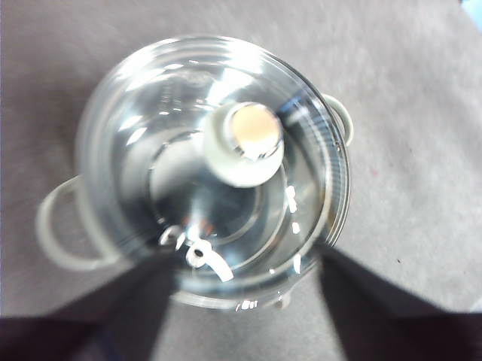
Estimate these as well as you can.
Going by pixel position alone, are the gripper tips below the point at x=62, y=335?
no
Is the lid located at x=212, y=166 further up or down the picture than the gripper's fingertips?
up
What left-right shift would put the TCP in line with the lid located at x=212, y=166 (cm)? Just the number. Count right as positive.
-2.8
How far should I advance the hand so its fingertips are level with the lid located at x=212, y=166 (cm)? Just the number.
14.4
